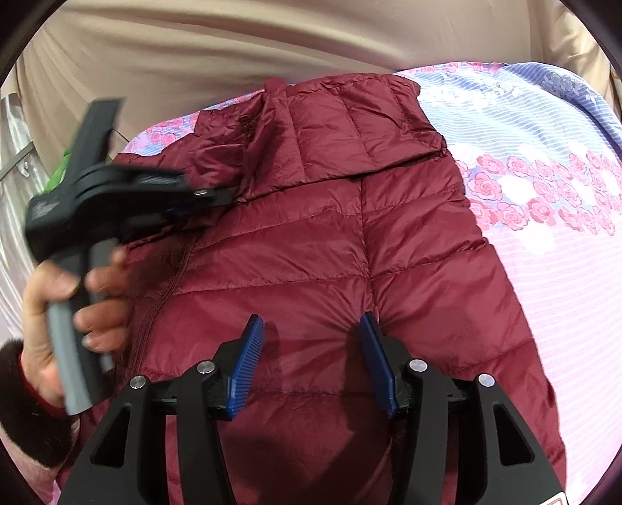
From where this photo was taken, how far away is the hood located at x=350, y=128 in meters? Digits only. 0.220
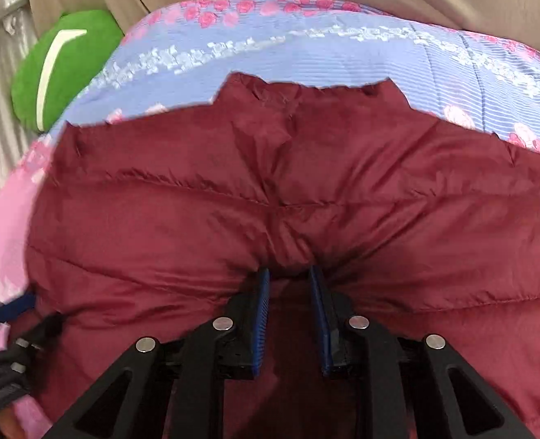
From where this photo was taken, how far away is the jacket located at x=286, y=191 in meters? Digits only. 0.132
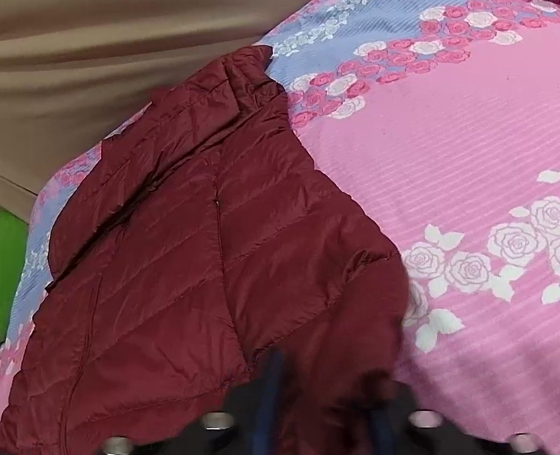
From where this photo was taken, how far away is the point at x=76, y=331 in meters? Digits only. 0.294
